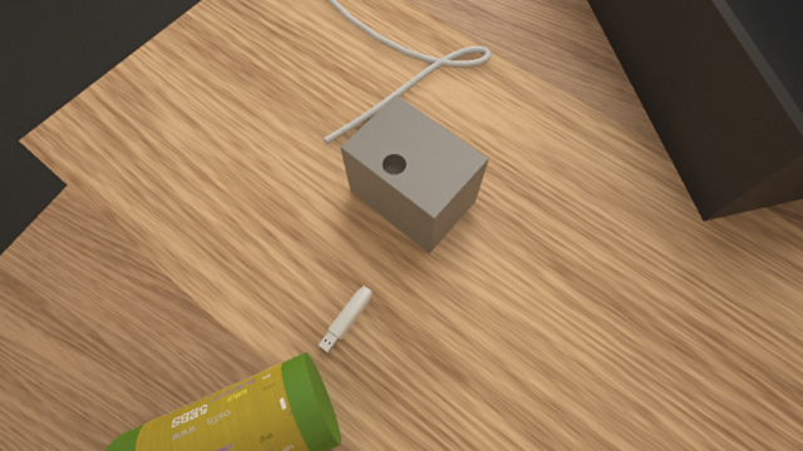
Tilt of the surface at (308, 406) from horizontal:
9°
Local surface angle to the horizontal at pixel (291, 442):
38°
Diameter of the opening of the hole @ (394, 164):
1.6 cm
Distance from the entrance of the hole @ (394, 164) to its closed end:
1.4 cm
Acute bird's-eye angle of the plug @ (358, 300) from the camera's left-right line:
55°
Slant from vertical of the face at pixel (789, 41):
90°
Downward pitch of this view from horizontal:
67°
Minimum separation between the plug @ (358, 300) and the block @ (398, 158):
5.2 cm
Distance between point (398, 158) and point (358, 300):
10.4 cm
